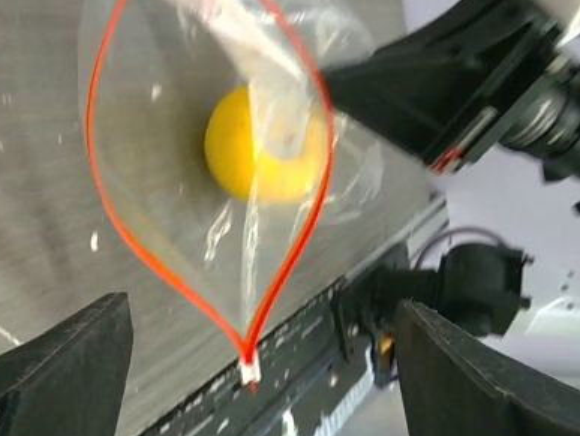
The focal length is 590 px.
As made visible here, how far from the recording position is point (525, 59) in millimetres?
311

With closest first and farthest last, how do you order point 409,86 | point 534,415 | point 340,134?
1. point 534,415
2. point 409,86
3. point 340,134

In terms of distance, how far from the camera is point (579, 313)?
0.52 meters

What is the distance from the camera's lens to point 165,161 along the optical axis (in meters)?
0.37

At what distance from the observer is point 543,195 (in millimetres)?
826

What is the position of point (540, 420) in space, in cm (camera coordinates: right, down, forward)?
(3.0, 2.5, 7.1)

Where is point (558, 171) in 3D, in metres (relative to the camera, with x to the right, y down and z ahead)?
(0.171, -0.029, 0.380)

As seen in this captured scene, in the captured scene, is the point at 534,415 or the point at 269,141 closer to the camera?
the point at 534,415

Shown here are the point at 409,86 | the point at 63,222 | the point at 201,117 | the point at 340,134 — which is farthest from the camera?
the point at 201,117

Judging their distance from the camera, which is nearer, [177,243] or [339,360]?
[177,243]

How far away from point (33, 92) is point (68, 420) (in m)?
0.23

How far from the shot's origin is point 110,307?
0.417 ft

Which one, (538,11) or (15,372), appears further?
(538,11)

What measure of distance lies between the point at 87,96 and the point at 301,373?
11.60 inches

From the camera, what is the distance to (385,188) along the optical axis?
690 mm

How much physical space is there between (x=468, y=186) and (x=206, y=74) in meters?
0.57

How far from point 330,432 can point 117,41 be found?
14.98 inches

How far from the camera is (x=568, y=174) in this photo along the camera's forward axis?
38.2 centimetres

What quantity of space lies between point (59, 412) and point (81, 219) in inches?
9.07

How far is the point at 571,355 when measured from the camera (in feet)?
2.65

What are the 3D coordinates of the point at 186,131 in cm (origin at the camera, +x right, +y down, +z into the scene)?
(-6.8, -5.7, 38.6)

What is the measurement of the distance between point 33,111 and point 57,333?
0.21 meters

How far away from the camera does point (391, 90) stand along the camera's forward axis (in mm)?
329
